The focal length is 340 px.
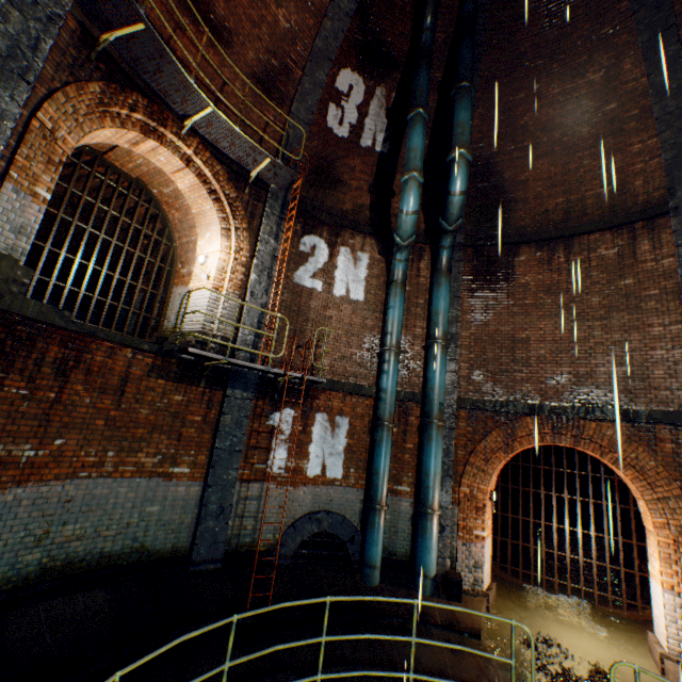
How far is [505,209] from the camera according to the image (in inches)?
416

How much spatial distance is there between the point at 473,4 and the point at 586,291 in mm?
8615

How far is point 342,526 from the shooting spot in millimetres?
8484

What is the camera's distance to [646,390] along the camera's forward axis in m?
7.66

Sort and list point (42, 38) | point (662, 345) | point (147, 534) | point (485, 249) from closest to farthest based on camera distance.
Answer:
point (42, 38) < point (147, 534) < point (662, 345) < point (485, 249)

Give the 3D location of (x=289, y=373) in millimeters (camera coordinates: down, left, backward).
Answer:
(747, 1188, -7840)

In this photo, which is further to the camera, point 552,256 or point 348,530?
point 552,256

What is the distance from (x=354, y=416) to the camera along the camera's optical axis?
9.37 metres

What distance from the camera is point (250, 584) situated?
21.6ft

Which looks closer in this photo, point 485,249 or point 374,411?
point 374,411

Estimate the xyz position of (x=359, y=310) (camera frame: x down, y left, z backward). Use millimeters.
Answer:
(-900, -553, -10109)

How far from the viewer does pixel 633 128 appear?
8.95 metres

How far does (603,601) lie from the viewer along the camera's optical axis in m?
9.72

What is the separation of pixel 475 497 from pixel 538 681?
11.1 ft

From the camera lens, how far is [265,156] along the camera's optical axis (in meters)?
8.37

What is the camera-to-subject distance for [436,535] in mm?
8258

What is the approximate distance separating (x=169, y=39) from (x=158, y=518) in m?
10.1

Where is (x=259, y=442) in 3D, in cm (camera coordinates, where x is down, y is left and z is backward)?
(250, 200, -837)

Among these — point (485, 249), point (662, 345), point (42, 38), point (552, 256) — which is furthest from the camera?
point (485, 249)

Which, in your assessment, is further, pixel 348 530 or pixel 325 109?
pixel 325 109

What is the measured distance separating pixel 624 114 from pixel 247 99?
9.99 meters

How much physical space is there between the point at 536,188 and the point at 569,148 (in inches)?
50.1

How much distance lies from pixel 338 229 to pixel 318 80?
4.18 m
